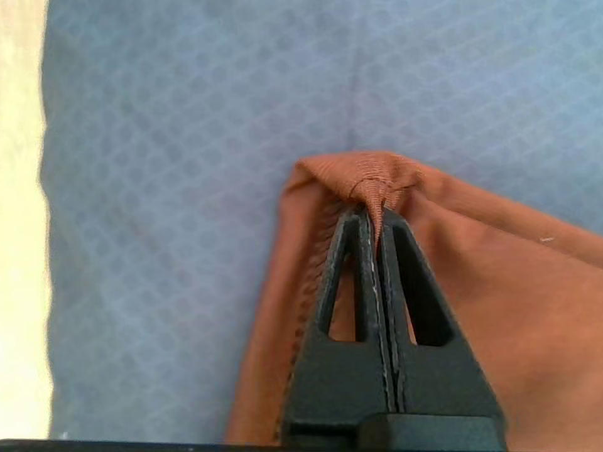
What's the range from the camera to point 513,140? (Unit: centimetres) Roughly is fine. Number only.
14
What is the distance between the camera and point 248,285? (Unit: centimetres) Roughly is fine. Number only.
14
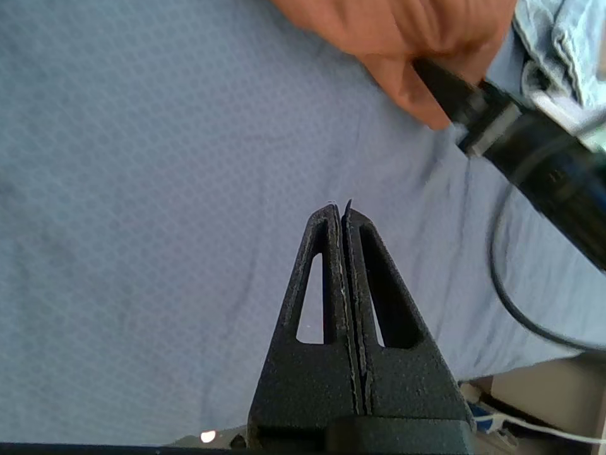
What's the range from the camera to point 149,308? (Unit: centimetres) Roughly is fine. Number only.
26
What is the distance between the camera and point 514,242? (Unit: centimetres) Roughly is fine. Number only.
52
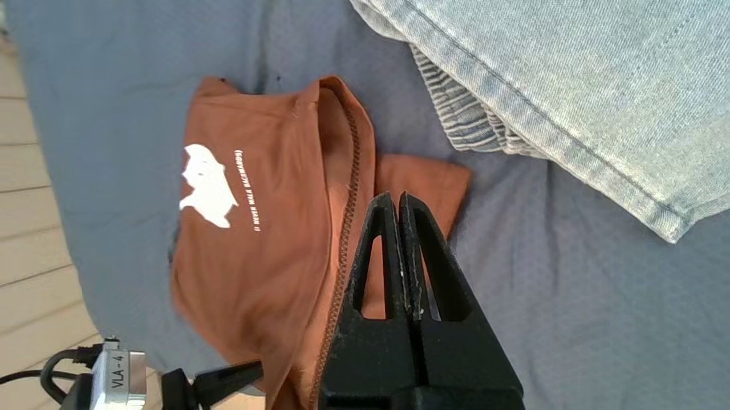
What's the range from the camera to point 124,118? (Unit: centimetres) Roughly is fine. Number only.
40
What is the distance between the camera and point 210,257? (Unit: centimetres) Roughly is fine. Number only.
34
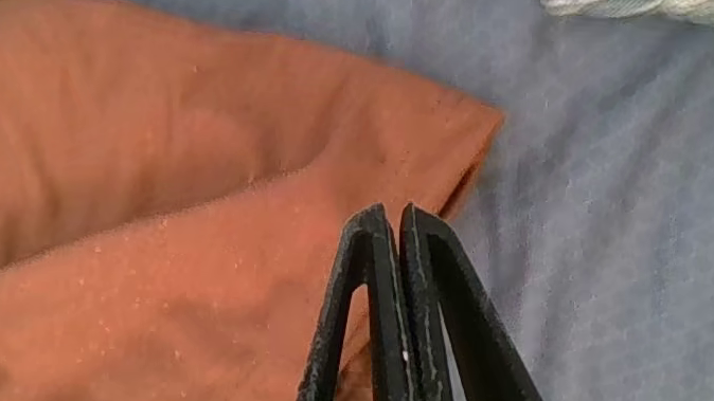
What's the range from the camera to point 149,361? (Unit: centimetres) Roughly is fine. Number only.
27
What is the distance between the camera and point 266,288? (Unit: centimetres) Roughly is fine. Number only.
24
